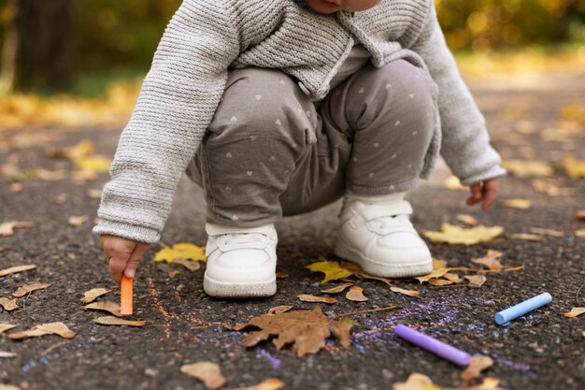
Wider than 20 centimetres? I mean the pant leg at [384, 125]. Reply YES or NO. NO.
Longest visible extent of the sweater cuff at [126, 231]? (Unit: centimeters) 6.1 centimetres.
